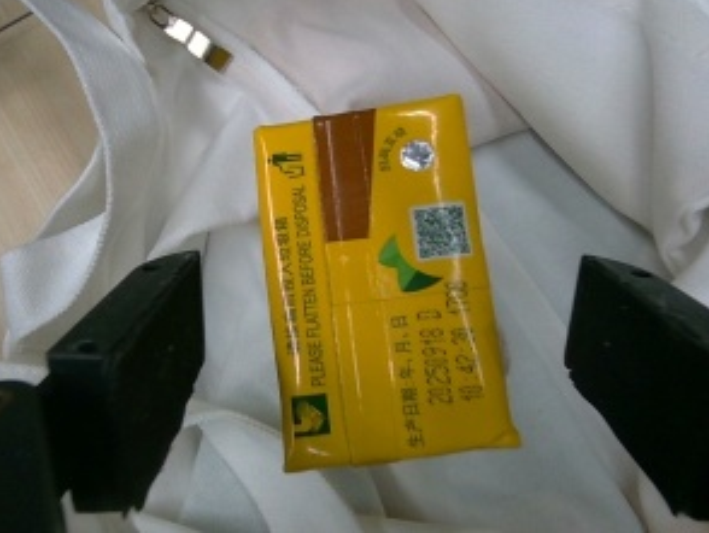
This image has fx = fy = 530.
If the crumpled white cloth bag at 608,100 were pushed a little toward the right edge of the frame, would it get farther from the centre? yes
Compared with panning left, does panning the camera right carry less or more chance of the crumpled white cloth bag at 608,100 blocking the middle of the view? more
